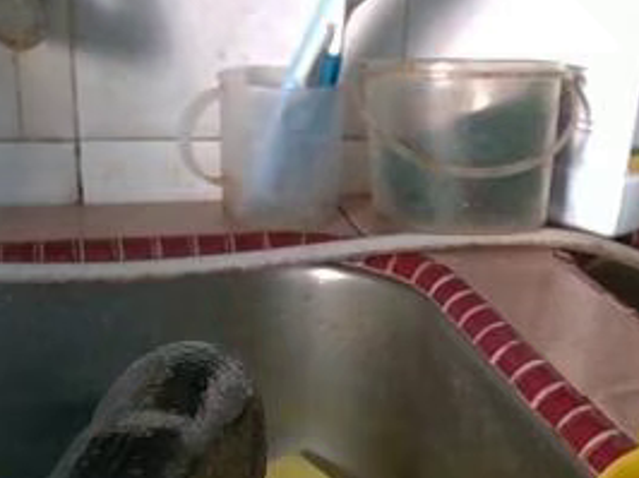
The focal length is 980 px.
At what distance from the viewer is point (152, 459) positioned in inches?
2.93

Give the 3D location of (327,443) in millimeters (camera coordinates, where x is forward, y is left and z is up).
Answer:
(538, -5, -115)

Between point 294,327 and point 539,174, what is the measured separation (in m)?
0.156

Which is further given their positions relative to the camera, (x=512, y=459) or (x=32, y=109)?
(x=32, y=109)

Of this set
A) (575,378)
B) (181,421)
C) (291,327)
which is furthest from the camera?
(291,327)

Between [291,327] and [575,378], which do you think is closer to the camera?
[575,378]

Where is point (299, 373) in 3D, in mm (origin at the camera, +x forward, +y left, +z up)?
(531, 11, -75)

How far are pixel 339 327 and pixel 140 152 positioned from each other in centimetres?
15.8

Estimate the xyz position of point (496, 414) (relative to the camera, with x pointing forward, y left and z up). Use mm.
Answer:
(406, -76, -76)

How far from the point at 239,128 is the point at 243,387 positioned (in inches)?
17.20

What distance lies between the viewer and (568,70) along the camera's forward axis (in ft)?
1.700

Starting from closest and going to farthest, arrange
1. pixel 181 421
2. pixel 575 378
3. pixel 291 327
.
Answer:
pixel 181 421
pixel 575 378
pixel 291 327

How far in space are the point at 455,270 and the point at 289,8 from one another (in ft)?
0.609

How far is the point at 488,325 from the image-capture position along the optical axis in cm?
43.9

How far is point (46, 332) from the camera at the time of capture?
1.620ft

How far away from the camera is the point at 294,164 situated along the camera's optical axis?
20.88 inches

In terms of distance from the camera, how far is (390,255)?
0.518 m

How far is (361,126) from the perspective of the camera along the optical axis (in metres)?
0.549

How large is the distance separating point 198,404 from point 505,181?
1.423ft

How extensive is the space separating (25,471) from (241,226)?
17.3 centimetres

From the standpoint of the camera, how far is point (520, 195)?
51.2 cm

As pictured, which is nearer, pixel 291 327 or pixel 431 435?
pixel 431 435

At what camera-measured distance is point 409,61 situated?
0.550 metres
